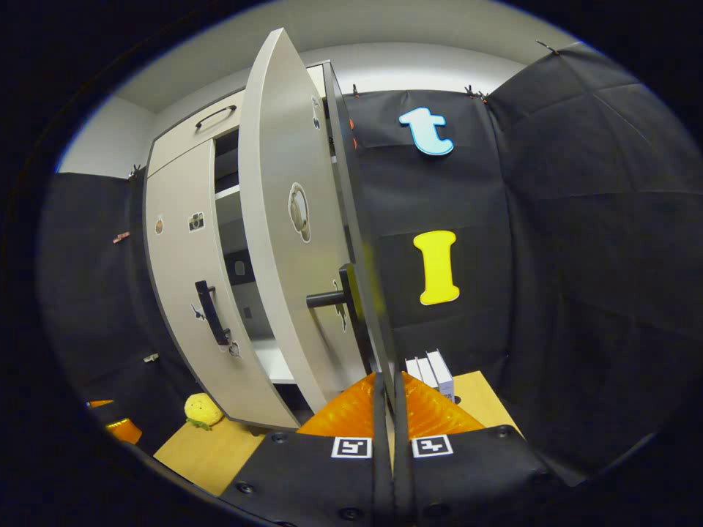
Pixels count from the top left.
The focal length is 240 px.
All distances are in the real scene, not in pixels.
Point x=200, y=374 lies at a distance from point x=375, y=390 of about 59.9 centimeters.
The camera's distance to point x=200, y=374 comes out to 45.3 centimeters.
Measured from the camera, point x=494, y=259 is 76.4 centimeters away.
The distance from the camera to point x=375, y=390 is 10.6 centimeters.
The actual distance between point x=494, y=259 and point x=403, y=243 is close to 36.0 centimeters.
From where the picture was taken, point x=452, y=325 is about 81.9 centimeters away.
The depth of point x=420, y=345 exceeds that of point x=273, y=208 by 71.4 centimeters.
